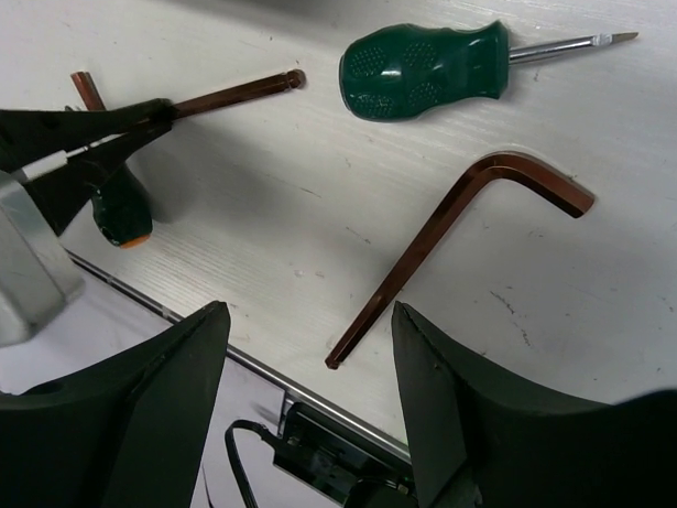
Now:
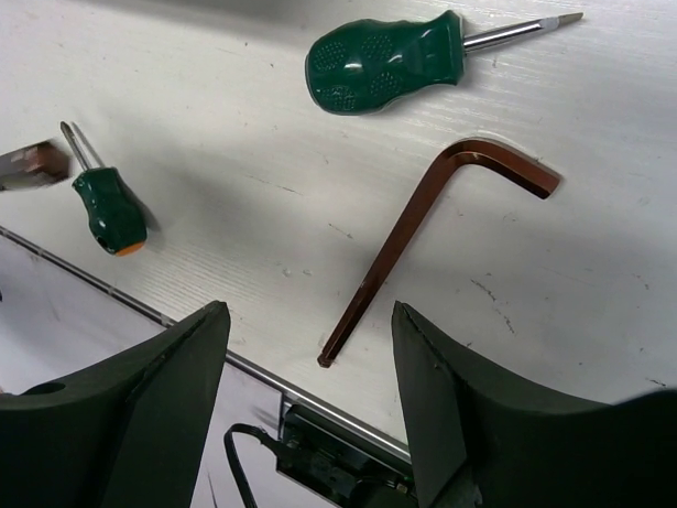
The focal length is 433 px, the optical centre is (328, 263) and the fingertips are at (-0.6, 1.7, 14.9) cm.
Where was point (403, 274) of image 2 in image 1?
[421, 282]
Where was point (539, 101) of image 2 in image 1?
[579, 119]
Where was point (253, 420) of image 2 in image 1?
[254, 416]
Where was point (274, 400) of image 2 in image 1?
[276, 397]
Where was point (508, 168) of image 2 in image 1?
[541, 184]
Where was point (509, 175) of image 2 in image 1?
[541, 192]
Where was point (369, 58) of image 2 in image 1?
[410, 67]
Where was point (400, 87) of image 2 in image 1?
[438, 97]
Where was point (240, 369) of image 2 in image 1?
[243, 365]
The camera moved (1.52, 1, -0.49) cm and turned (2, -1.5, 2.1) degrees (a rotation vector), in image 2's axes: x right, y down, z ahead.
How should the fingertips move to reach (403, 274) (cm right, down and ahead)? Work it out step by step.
In image 1: (421, 282)
Lens distortion: small
Corrected for the turn = (421, 282) rotated by (-2, 1.5, -2.1) degrees = (434, 294)
Shift in x = 434 - 403 = 31 px
Pixels from centre = 434 - 328 = 106 px
Depth = (focal length × move right - pixels from centre × move ahead) / shift = (433 × 1.52 - 106 × (-0.49)) / 31 = (658.16 - (-51.94)) / 31 = 710.1 / 31 = 22.9 cm
Right of the camera = (x - centre x) × depth / focal length = (403 - 328) × 22.9 / 433 = 4.0 cm
Down from the camera = (y - centre y) × depth / focal length = (274 - 263) × 22.9 / 433 = 0.6 cm
Offset = (right, down, depth) - fingertips = (4.0, 0.6, 22.9) - (-0.6, 1.7, 14.9) = (4.6, -1.1, 8.0) cm
Is that point where the fingertips would close? no
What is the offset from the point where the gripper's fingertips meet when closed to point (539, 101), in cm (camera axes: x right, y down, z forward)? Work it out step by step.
In image 1: (579, 119)
Lens distortion: small
Corrected for the turn = (579, 119) rotated by (-2, 1.5, -2.1) degrees = (586, 124)
Shift in x = 586 - 539 = 47 px
Pixels from centre = 586 - 328 = 258 px
Depth = (focal length × move right - pixels from centre × move ahead) / shift = (433 × 1.52 - 258 × (-0.49)) / 47 = (658.16 - (-126.42)) / 47 = 784.58 / 47 = 16.7 cm
Right of the camera ≈ 8.3 cm
Down from the camera ≈ -6.3 cm
Offset = (right, down, depth) - fingertips = (8.3, -6.3, 16.7) - (-0.6, 1.7, 14.9) = (8.9, -8.0, 1.8) cm
Is that point where the fingertips would close? no
